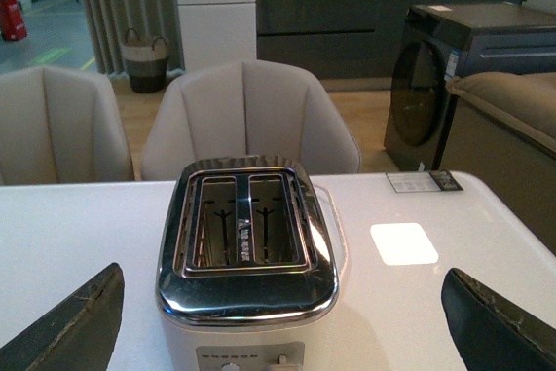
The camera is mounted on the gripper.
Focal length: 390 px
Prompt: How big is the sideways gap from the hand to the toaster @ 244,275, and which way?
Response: left: 1.3 centimeters

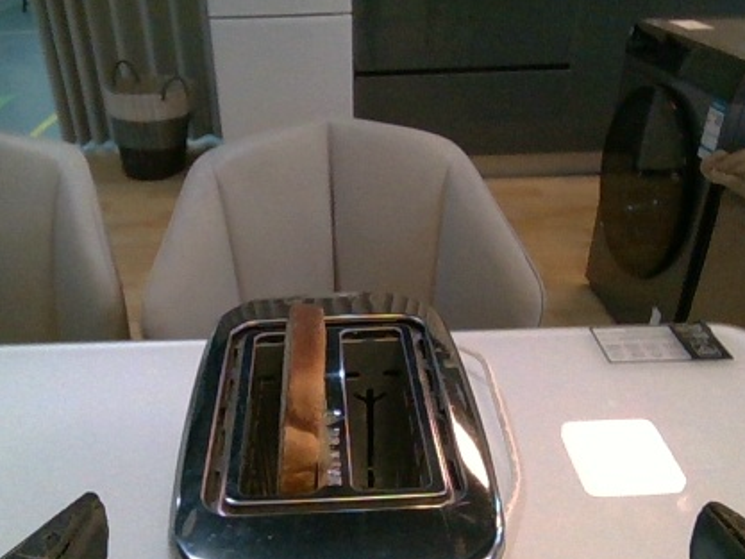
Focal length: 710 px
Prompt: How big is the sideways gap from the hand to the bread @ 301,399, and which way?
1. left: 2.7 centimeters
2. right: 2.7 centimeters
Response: 1

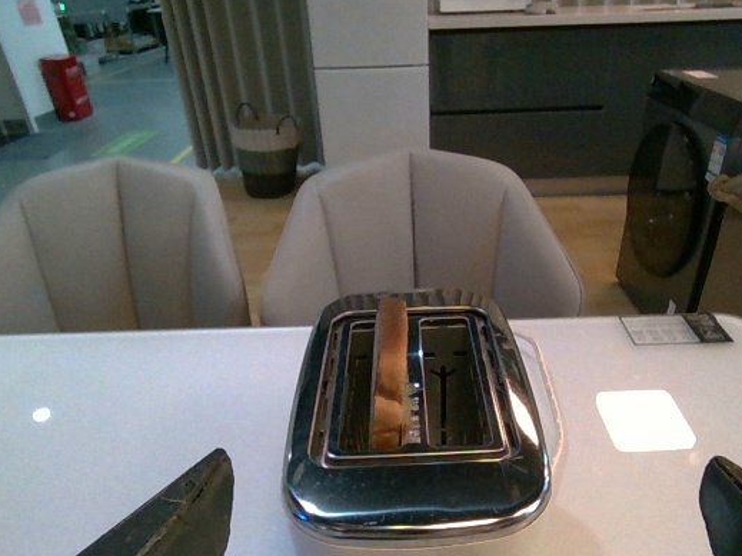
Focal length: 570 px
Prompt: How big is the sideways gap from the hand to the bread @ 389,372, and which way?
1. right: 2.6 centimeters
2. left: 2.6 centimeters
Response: 2

